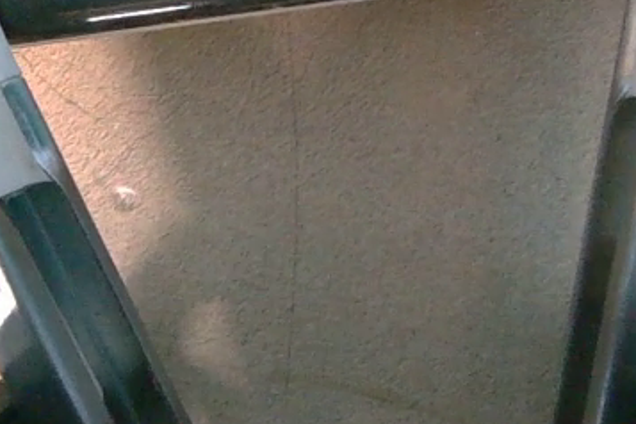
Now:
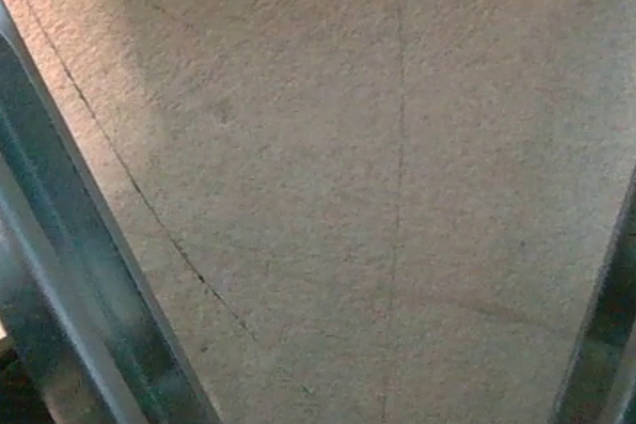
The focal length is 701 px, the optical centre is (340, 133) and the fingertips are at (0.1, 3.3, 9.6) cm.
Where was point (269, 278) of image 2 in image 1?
[173, 360]
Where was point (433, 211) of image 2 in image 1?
[327, 298]
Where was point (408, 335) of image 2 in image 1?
[304, 420]
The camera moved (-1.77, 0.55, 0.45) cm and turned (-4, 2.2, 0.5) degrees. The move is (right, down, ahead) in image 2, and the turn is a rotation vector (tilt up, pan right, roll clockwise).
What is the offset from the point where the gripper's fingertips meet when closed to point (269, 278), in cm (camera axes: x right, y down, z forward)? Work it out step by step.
In image 1: (173, 360)
Lens distortion: small
Corrected for the turn = (173, 360) rotated by (4, -2.2, -0.5) degrees = (150, 311)
Disparity in x = 150 - 269 = -119 px
Pixels from centre = 150 - 340 = -190 px
Depth = (focal length * move right - pixels from centre * move ahead) / disparity = (701 * (-1.77) - (-190) * 0.45) / (-119) = (-1240.77 - (-85.5)) / (-119) = -1155.27 / (-119) = 9.7 cm
Right of the camera = (x - centre x) * depth / focal length = (269 - 340) * 9.7 / 701 = -1.0 cm
Down from the camera = (y - centre y) * depth / focal length = (278 - 133) * 9.7 / 701 = 2.0 cm
Offset = (right, down, depth) - fingertips = (-1.0, 2.0, 9.7) - (0.1, 3.3, 9.6) = (-1.1, -1.3, 0.1) cm
Between the fingers? maybe
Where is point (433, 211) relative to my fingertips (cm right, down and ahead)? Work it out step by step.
In image 1: (327, 298)
Lens distortion: small
Corrected for the turn = (327, 298) rotated by (4, -2.2, -0.5) degrees = (302, 248)
Disparity in x = 302 - 433 = -131 px
Pixels from centre = 302 - 340 = -38 px
Depth = (focal length * move right - pixels from centre * move ahead) / disparity = (701 * (-1.77) - (-38) * 0.45) / (-131) = (-1240.77 - (-17.1)) / (-131) = -1223.67 / (-131) = 9.3 cm
Right of the camera = (x - centre x) * depth / focal length = (433 - 340) * 9.3 / 701 = 1.2 cm
Down from the camera = (y - centre y) * depth / focal length = (211 - 133) * 9.3 / 701 = 1.0 cm
Offset = (right, down, depth) - fingertips = (1.2, 1.0, 9.3) - (0.1, 3.3, 9.6) = (1.1, -2.3, -0.3) cm
Between the fingers? no
